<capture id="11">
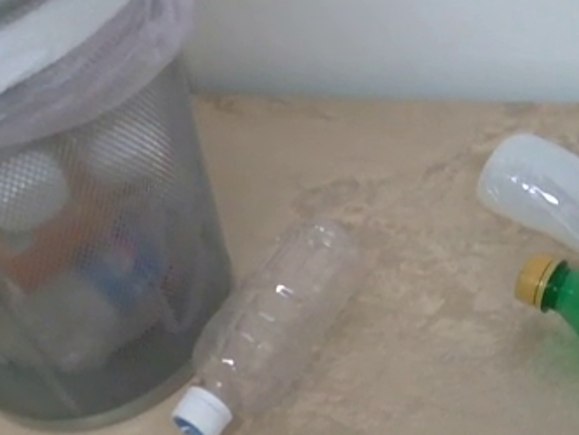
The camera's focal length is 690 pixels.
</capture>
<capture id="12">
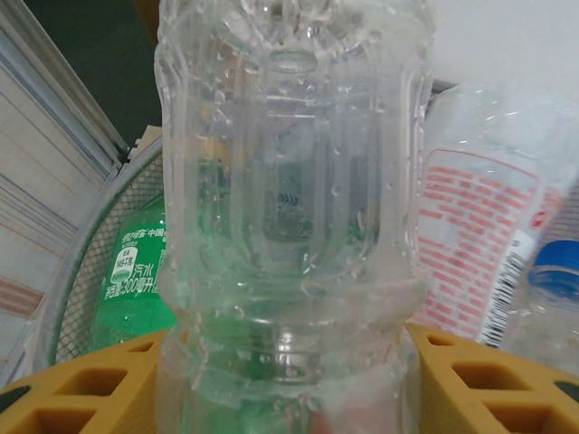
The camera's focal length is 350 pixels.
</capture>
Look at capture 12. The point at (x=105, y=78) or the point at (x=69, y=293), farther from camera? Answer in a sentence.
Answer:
I think the point at (x=105, y=78).
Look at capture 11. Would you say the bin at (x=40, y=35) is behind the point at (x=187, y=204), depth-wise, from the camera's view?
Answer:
No.
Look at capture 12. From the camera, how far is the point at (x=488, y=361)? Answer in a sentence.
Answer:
The point at (x=488, y=361) sits about 7.0 cm away.
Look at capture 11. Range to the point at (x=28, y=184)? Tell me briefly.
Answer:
Looks like 30.0 cm.
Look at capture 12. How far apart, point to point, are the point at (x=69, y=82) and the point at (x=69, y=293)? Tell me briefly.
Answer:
Approximately 40.1 cm.
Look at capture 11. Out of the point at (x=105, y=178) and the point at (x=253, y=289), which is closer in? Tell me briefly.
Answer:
Should be the point at (x=105, y=178).
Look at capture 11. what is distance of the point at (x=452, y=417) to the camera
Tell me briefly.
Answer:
40.4 cm from the camera.
